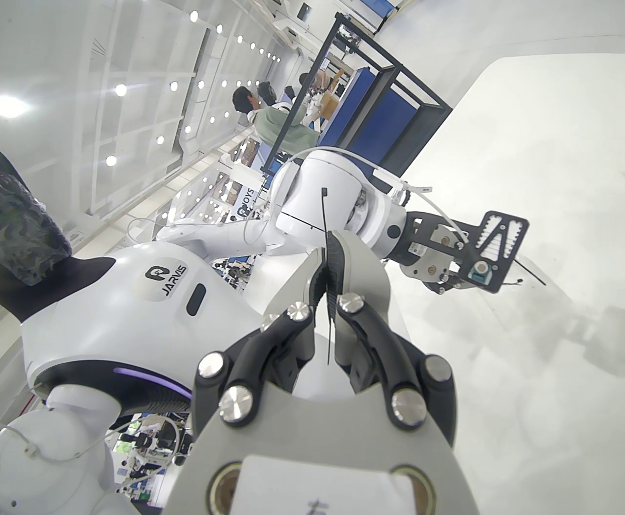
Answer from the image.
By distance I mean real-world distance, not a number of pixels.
- Tell me how far it is between point (483, 353) and point (417, 335).
- 0.13 metres
- What depth does the camera see point (417, 335) at?
- 0.46 metres
- how far past point (483, 353) is point (145, 209), depth-wise
- 4.14 metres
- Please report the distance between the lens and point (189, 25).
- 3.57 metres
- Please compare point (91, 124) and point (278, 62) and say which is nearer to the camera.
- point (91, 124)
- Quick check: how far is point (145, 209) from point (125, 327)?
- 5.38 metres
- Is point (125, 327) nearer than 0.1 metres to the camera or not?
- nope
